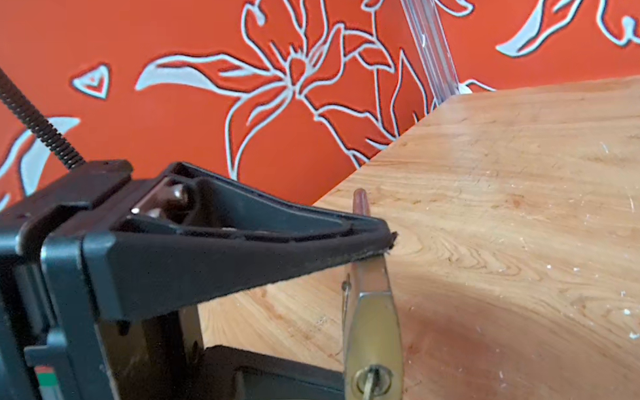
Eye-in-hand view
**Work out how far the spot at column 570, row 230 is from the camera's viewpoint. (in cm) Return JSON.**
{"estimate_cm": 33.1}

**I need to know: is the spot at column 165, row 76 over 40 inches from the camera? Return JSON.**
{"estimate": false}

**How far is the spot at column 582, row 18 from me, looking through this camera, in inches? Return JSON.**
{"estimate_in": 21.1}

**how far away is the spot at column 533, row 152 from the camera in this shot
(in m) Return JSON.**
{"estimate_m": 0.457}

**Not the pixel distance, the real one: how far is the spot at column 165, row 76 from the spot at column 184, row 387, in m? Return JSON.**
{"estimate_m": 0.474}

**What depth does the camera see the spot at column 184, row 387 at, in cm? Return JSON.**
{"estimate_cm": 16.5}

